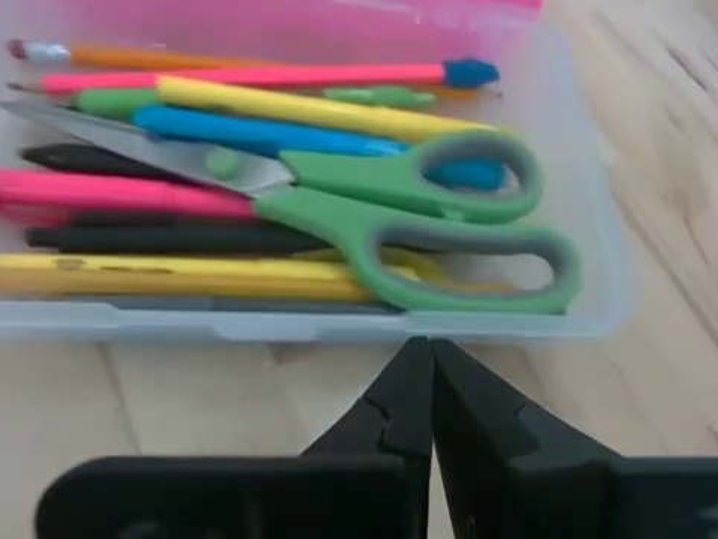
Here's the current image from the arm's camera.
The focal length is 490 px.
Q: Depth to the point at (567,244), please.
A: 0.150 metres.
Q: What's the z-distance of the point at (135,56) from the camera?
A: 0.183 metres.
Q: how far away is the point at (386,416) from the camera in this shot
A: 0.068 metres.
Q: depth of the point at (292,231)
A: 0.151 metres.
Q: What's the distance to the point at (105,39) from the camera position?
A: 0.205 metres.
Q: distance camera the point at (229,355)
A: 0.157 metres.
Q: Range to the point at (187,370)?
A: 0.153 metres.
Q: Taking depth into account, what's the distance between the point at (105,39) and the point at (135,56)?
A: 0.035 metres.
